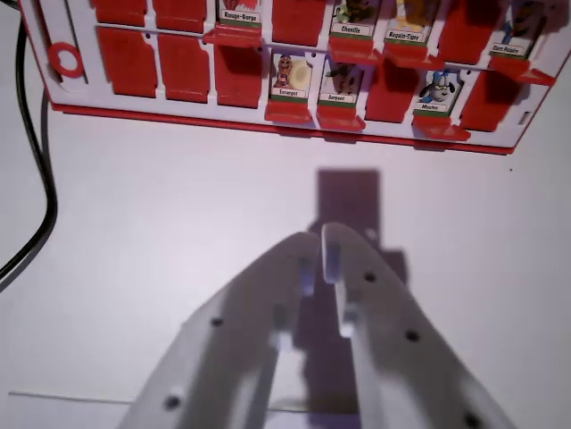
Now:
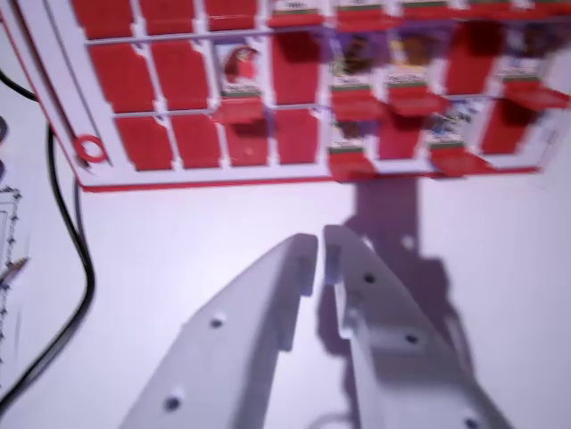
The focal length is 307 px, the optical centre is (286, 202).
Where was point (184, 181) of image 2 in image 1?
[164, 113]
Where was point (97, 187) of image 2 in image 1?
[68, 106]
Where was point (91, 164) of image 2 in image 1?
[64, 78]
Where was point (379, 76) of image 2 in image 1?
[380, 29]
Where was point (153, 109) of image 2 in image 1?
[141, 24]
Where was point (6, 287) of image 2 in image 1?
out of view
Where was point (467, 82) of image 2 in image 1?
[460, 50]
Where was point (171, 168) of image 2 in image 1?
[153, 96]
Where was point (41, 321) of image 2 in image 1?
out of view
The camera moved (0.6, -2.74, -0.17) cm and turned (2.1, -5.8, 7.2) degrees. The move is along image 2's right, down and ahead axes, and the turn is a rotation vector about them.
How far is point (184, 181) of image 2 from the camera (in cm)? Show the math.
In image 1: (164, 113)
Lens distortion: small
With the camera's turn undone = (164, 113) rotated by (-2.1, 5.8, -7.2) degrees = (191, 141)
Shift in y = 141 - 181 = -40 px
Pixels from centre = 141 - 202 = -61 px
Depth = (focal length * move down - pixels from centre * move ahead) / shift = (307 * (-2.74) - (-61) * (-0.17)) / (-40) = (-841.18 - 10.37) / (-40) = -851.55 / (-40) = 21.3 cm
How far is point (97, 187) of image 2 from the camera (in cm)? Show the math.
In image 1: (68, 106)
Lens distortion: small
With the camera's turn undone = (68, 106) rotated by (-2.1, 5.8, -7.2) degrees = (105, 148)
Shift in y = 148 - 187 = -39 px
Pixels from centre = 148 - 202 = -54 px
Depth = (focal length * move down - pixels from centre * move ahead) / shift = (307 * (-2.74) - (-54) * (-0.17)) / (-39) = (-841.18 - 9.18) / (-39) = -850.36 / (-39) = 21.8 cm
